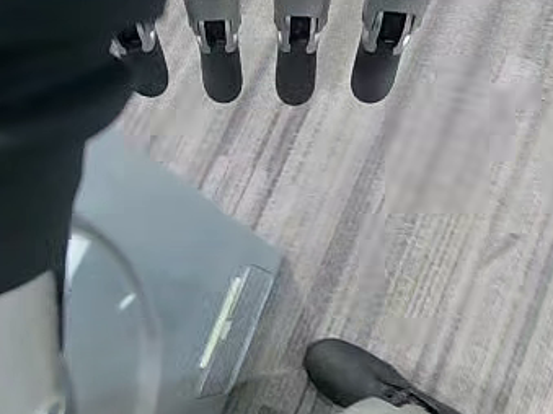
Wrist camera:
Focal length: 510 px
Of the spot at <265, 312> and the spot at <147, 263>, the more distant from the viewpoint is the spot at <265, 312>.
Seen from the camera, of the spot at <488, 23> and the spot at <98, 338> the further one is the spot at <488, 23>.
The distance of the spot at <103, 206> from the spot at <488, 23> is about 542 millimetres.
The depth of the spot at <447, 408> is 527 millimetres.
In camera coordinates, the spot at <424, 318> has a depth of 569 millimetres.
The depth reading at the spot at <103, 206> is 280 millimetres.
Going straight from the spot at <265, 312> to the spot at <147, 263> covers 294 millimetres.
